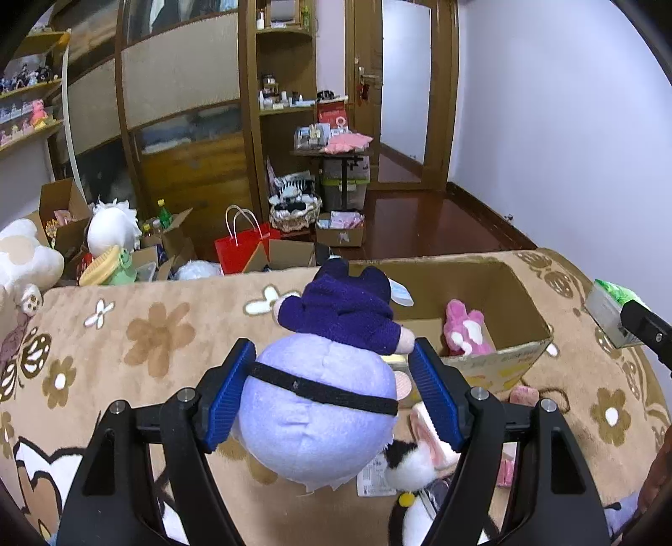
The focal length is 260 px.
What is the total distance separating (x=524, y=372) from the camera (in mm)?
238

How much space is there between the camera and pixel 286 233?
126.6 cm

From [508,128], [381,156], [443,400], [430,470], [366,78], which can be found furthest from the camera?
[381,156]

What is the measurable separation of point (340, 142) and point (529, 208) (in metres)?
1.233

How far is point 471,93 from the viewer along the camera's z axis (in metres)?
1.449

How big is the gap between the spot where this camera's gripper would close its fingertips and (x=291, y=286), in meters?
0.326

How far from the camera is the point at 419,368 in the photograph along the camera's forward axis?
95mm

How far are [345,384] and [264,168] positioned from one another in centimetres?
133.1

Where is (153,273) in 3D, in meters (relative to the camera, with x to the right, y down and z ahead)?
(-0.609, -0.003, 0.732)

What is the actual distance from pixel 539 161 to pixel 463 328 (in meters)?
1.507

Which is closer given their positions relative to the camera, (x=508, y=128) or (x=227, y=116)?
(x=227, y=116)

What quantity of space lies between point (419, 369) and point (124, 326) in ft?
1.619

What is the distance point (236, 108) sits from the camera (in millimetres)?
1039

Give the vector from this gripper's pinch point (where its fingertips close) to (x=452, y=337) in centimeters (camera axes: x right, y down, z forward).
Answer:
(14.3, 3.9, 14.8)

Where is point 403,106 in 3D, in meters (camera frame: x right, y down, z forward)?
(0.548, -1.294, 1.640)

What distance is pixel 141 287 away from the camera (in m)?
0.438

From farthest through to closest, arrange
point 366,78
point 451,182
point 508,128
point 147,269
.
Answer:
point 451,182 → point 366,78 → point 508,128 → point 147,269

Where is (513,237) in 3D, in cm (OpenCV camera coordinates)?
(121.6, -25.0, 143.0)

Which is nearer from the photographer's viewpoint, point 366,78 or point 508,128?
point 508,128

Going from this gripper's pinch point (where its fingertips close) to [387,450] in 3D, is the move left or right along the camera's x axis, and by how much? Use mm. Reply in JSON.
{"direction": "right", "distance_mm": 57}

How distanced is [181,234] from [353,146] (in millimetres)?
879

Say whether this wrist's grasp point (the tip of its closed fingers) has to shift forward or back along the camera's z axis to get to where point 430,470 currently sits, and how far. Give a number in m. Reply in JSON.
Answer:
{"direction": "forward", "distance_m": 0.052}

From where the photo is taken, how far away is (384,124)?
1728 millimetres

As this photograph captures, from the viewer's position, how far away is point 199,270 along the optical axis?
34.36 inches

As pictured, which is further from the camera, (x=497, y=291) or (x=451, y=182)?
(x=451, y=182)

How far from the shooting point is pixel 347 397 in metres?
0.080

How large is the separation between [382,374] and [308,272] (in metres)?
0.394
